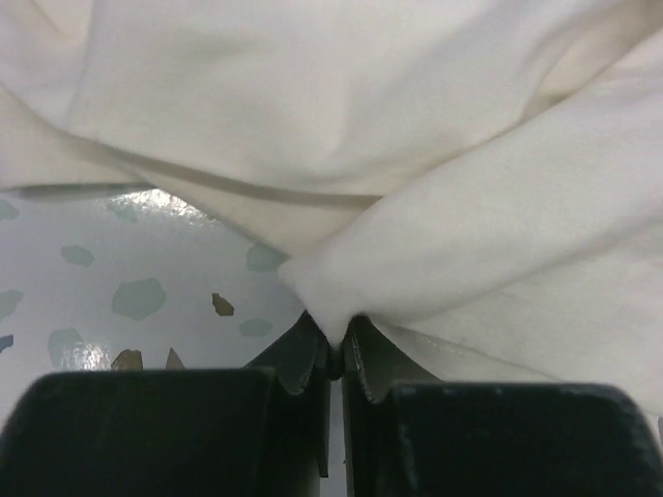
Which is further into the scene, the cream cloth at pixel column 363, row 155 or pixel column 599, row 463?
cream cloth at pixel column 363, row 155
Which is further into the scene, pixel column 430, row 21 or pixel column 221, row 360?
pixel column 221, row 360
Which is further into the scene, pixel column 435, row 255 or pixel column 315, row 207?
pixel column 315, row 207
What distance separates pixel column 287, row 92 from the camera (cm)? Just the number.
11.5
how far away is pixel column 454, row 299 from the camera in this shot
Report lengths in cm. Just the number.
11.5
